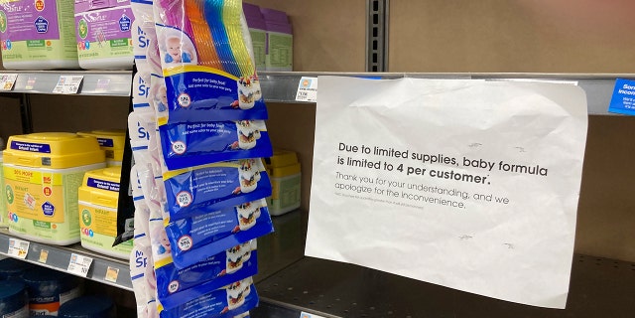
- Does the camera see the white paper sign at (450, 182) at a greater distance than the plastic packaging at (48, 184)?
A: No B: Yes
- A
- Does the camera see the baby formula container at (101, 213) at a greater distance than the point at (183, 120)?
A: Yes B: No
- A
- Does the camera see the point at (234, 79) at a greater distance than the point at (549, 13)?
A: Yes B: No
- B
